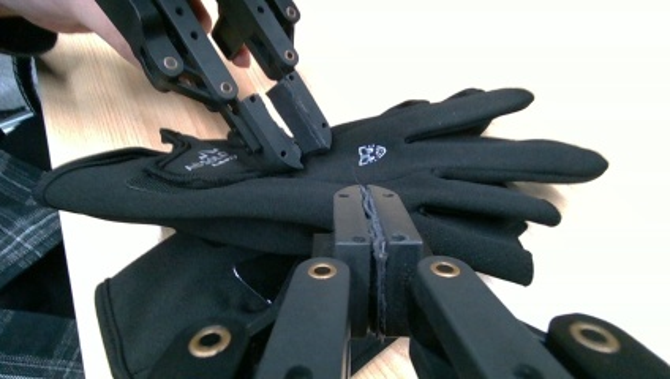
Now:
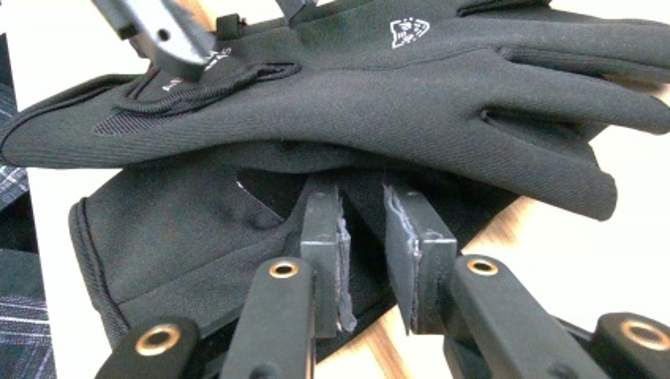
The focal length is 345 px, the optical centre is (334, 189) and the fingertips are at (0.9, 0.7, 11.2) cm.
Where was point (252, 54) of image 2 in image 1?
[251, 162]
